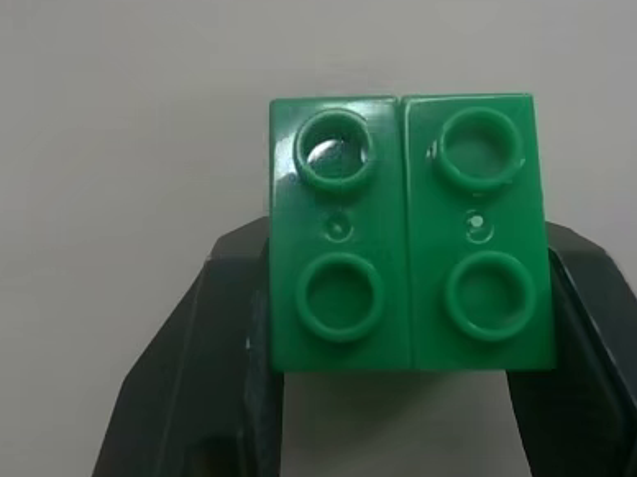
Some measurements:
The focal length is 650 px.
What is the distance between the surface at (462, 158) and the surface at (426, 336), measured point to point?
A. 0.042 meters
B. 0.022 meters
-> B.
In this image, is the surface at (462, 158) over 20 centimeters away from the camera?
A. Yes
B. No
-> B.
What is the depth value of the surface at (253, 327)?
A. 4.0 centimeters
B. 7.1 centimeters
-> B.
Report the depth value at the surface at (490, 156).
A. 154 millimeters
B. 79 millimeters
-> B.
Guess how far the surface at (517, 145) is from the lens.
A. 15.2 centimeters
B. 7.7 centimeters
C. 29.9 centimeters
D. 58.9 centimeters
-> B.
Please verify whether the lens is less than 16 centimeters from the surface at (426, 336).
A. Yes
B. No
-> A.
